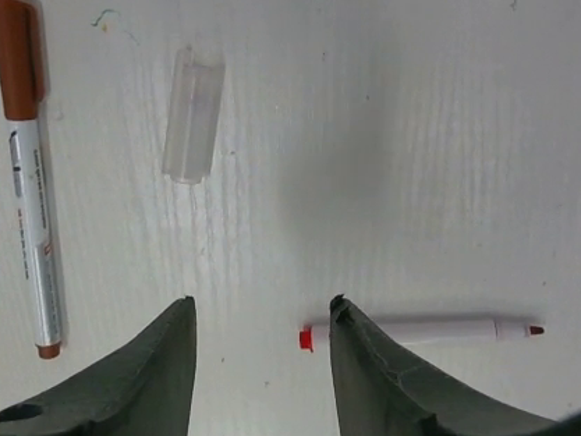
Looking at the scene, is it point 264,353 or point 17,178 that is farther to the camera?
point 264,353

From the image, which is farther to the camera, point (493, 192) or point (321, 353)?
point (321, 353)

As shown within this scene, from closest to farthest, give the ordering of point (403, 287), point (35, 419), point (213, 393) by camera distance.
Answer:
point (35, 419)
point (403, 287)
point (213, 393)

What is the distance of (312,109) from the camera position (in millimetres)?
185

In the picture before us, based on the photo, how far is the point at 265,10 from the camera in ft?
0.58

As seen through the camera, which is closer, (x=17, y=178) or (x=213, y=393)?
(x=17, y=178)

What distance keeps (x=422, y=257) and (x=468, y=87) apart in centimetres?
6.0

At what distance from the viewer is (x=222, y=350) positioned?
0.22m

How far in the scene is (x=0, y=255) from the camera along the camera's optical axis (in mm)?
217

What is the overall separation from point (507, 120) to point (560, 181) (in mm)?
28

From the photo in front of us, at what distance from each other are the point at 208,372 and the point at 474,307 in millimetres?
109

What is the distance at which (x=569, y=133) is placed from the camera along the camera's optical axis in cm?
17.9

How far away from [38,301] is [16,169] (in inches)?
2.12

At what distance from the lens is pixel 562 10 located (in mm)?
168

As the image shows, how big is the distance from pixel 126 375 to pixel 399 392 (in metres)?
0.04

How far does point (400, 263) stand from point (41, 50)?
148 mm

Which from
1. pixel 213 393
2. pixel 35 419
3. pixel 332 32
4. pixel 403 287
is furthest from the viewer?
pixel 213 393

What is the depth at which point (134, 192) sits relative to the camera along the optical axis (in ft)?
0.66

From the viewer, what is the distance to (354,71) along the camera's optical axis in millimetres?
180

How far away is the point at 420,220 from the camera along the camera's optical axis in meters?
0.19

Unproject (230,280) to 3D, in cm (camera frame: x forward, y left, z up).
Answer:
(20.8, 2.3, -2.4)

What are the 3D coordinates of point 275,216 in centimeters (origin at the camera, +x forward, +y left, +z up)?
(19.8, 0.6, 0.0)

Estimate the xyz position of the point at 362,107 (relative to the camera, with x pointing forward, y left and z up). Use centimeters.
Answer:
(18.3, -2.4, 3.6)
